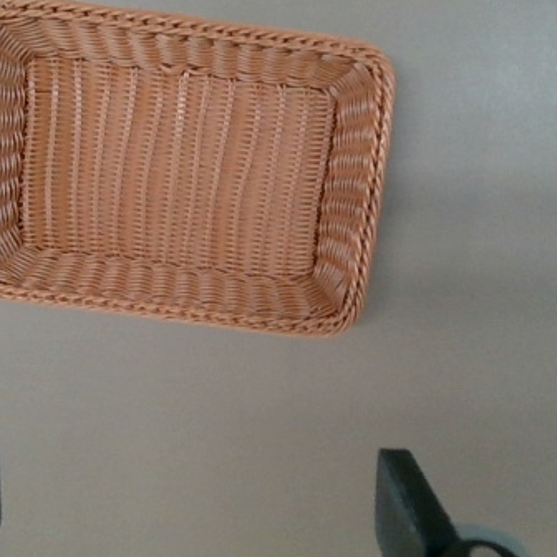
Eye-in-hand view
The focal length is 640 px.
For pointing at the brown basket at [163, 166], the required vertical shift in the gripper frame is up.
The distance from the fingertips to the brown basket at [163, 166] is 43 cm.
